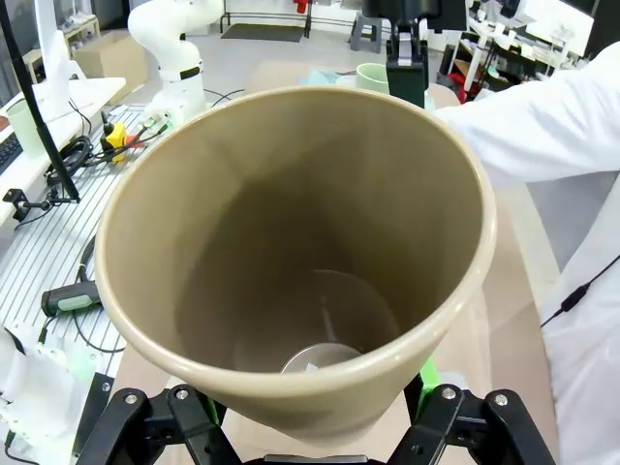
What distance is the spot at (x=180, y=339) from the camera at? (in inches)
4.0 inches.

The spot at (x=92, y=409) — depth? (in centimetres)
44.1 centimetres.

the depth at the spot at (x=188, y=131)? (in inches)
4.0 inches.

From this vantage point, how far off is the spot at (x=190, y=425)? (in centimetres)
8.3 centimetres.

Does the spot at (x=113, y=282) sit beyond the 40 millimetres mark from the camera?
Yes.

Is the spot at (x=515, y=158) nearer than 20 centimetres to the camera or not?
No.

